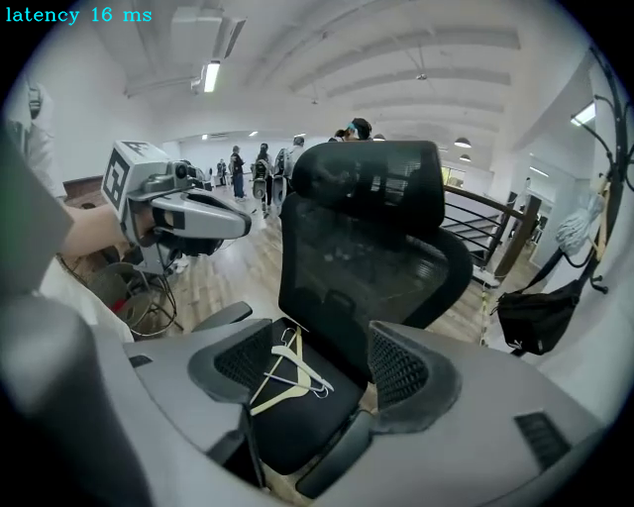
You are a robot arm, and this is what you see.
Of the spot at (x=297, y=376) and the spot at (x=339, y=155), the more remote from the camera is the spot at (x=297, y=376).
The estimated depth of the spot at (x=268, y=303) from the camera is 1306mm.
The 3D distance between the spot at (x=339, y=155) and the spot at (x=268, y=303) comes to 1342mm.
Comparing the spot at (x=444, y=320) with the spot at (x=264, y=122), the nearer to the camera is the spot at (x=444, y=320).
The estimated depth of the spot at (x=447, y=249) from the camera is 228mm.
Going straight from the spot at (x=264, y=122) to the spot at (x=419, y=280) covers 5046mm.
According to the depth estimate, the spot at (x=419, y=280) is 272mm from the camera.
